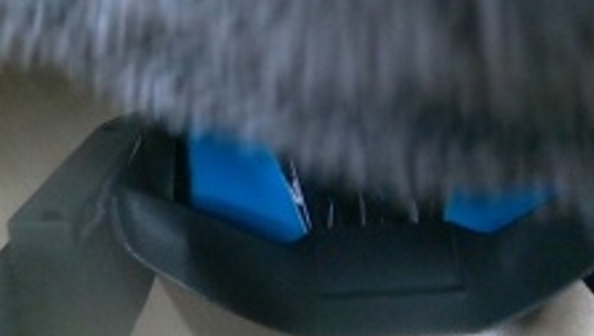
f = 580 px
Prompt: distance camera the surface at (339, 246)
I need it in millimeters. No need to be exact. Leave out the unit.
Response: 73

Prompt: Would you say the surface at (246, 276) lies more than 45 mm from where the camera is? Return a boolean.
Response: true

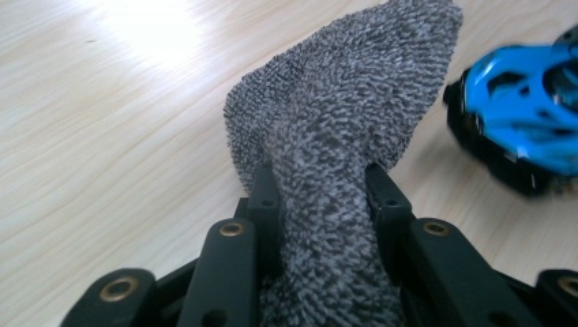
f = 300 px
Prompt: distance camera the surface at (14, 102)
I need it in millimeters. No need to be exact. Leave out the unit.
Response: 182

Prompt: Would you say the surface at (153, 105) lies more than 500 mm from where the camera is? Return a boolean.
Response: false

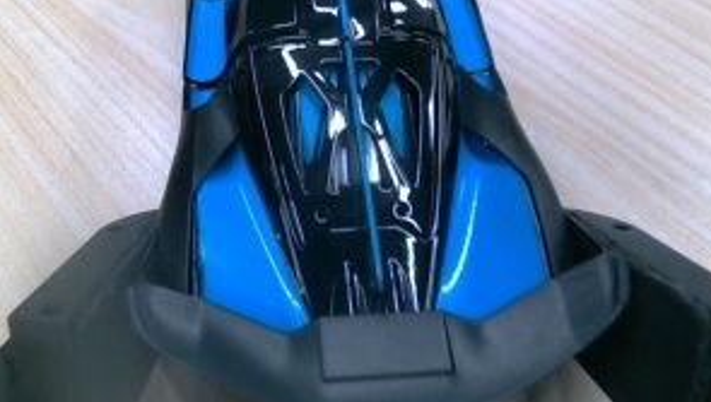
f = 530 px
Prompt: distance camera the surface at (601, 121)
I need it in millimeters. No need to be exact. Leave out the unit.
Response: 132

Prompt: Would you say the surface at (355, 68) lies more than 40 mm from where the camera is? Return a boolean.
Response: true

